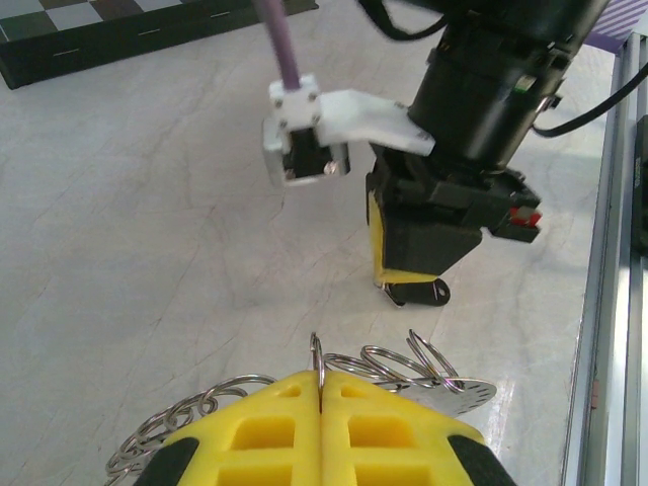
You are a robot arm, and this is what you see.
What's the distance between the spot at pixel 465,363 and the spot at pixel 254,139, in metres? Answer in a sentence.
As the crow flies, the spot at pixel 465,363 to the spot at pixel 254,139 is 0.250 m.

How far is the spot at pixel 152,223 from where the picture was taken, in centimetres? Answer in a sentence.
In this image, the depth of the spot at pixel 152,223 is roughly 29.5 cm.

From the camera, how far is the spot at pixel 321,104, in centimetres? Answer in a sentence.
The spot at pixel 321,104 has a depth from the camera of 16.6 cm.

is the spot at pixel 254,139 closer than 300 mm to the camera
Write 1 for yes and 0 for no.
0

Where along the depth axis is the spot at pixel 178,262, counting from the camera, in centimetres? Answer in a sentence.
From the viewpoint of this photo, the spot at pixel 178,262 is 27.8 cm away.

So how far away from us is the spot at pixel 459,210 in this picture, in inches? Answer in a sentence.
The spot at pixel 459,210 appears at a camera distance of 7.4 in.

